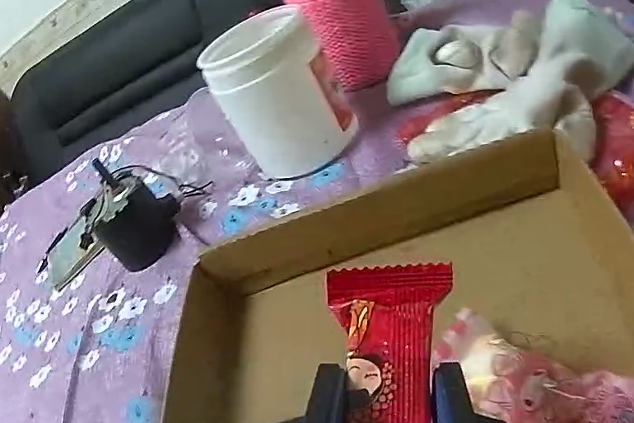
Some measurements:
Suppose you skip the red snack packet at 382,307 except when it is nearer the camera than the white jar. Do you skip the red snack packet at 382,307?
no
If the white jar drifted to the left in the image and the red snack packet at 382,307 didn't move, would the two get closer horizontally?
no
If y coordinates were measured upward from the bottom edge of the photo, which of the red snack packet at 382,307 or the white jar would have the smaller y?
the red snack packet
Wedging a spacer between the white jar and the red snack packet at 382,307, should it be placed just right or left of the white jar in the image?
right
